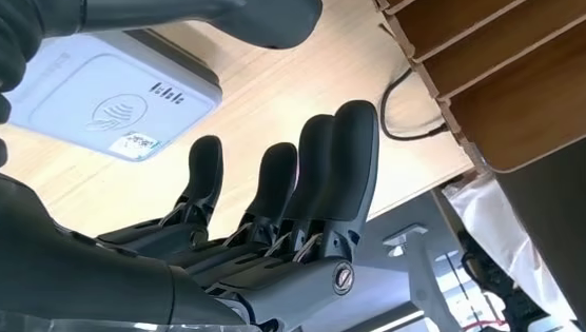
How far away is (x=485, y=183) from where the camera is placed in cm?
87.4

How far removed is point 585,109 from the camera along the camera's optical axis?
0.680ft

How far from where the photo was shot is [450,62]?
0.655 ft

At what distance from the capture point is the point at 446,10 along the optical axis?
0.183 metres

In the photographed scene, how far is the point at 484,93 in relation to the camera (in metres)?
0.235

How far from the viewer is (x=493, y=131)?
226mm

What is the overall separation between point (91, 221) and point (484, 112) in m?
0.372

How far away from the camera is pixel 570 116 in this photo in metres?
0.209

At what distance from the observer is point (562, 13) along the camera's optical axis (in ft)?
0.592

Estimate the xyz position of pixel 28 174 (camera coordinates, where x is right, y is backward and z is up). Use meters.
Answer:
(-0.201, -0.353, -0.007)

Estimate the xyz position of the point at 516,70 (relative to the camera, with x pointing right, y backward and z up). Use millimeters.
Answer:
(117, -230, 50)

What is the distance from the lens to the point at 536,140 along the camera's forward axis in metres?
0.213

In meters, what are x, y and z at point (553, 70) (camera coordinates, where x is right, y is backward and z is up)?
(0.131, -0.221, 0.048)
